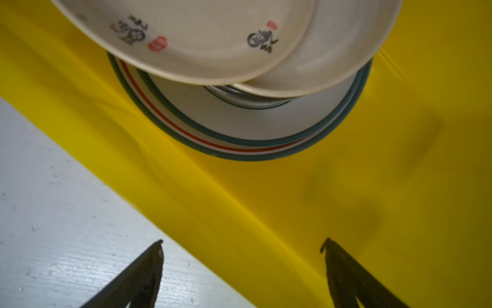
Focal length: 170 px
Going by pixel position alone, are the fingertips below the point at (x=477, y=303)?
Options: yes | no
no
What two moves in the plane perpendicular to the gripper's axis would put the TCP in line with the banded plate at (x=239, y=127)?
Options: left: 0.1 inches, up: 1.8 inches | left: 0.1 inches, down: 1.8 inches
left: 0.1 inches, up: 1.8 inches
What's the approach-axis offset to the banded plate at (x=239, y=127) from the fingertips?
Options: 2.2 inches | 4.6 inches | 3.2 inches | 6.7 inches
2.2 inches
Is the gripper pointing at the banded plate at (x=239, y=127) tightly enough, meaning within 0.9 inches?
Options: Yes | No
No
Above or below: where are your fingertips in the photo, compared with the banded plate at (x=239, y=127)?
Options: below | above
below
